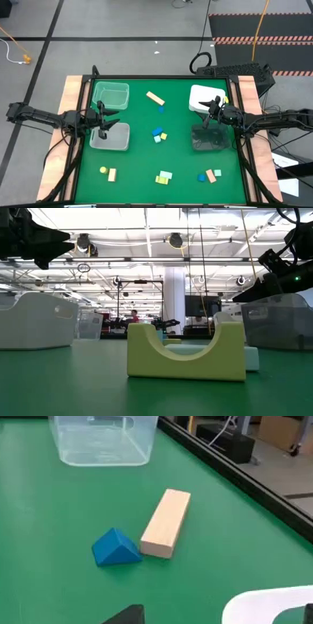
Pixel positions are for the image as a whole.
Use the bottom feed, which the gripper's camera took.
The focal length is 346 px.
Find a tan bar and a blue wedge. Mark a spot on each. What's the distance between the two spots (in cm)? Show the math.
Tan bar: at (166, 522), depth ~ 34.0 cm
Blue wedge: at (115, 548), depth ~ 28.8 cm
Difference in the image plane ~ 4.8 cm
Depth difference = 34.0 - 28.8 = 5.2 cm
Total distance = sqrt(difference in the image plane**2 + depth difference**2) = sqrt(4.8**2 + 5.2**2) = 7.1 cm
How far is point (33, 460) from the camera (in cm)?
44.9
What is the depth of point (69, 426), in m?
0.414
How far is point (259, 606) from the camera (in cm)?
17.3
